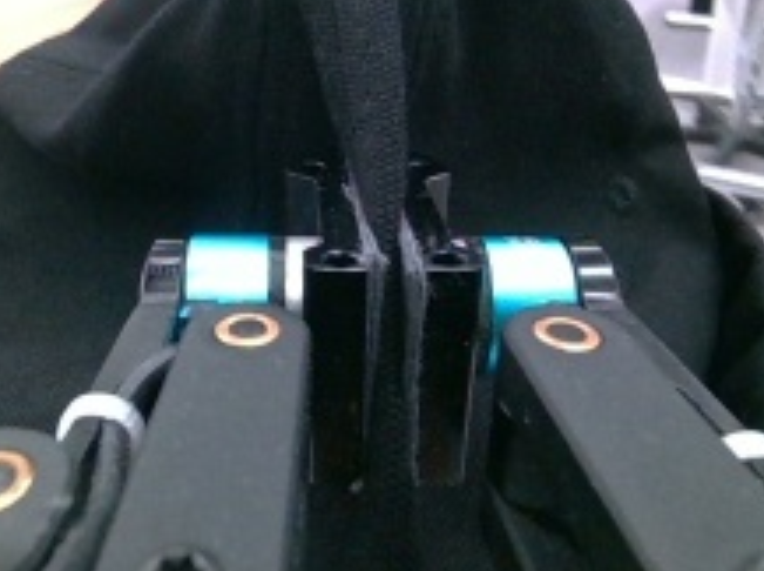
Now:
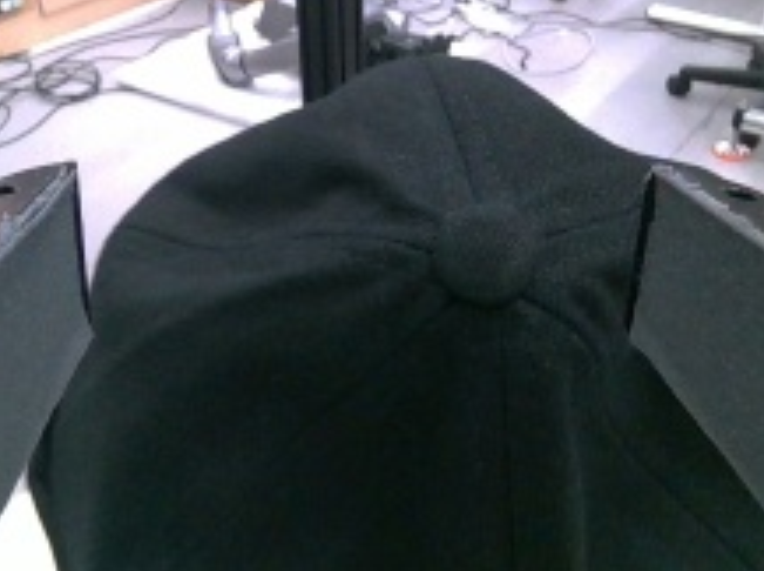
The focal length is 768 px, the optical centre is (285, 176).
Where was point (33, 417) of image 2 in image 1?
on the gripper
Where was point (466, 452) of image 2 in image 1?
moved
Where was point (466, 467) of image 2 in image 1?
moved
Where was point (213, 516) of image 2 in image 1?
moved
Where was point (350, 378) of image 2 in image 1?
moved
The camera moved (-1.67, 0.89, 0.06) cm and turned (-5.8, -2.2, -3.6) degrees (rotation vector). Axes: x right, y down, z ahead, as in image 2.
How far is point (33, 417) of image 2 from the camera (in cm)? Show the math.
Match in image 1: it moves with the camera, so can't triangulate
Estimated depth: about 8.6 cm
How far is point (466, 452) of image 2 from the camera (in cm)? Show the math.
Match in image 1: it moved, so can't triangulate
Estimated depth: about 12.4 cm
